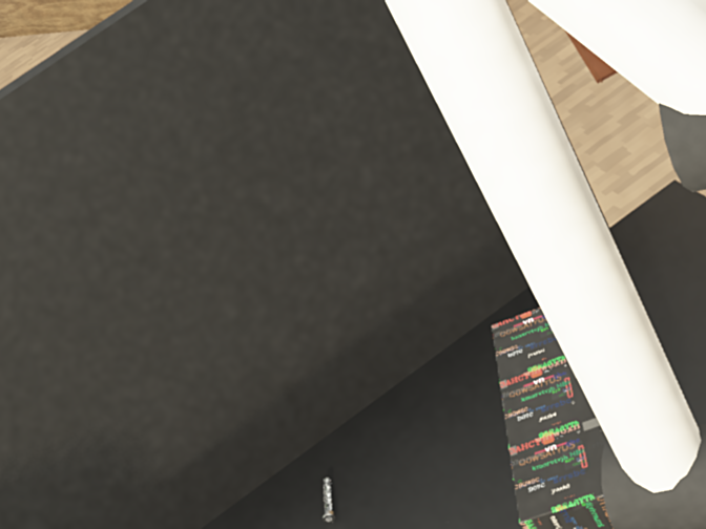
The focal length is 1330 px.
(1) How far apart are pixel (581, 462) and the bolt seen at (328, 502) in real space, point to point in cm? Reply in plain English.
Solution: Taking depth into account, pixel (581, 462) and the bolt seen at (328, 502) are 23 centimetres apart.
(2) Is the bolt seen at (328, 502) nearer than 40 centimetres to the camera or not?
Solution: no
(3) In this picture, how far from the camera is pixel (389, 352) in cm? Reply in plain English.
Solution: Along the camera's viewing axis, pixel (389, 352) is 129 centimetres out.
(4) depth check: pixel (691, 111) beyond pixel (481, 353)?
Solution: no
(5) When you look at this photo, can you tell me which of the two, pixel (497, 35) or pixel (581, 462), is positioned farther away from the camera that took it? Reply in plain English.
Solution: Between pixel (497, 35) and pixel (581, 462), the object deeper in the scene is pixel (581, 462).
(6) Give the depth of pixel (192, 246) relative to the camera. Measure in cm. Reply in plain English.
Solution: Along the camera's viewing axis, pixel (192, 246) is 116 centimetres out.
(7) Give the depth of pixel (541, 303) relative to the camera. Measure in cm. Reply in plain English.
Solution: Pixel (541, 303) sits 58 centimetres from the camera.
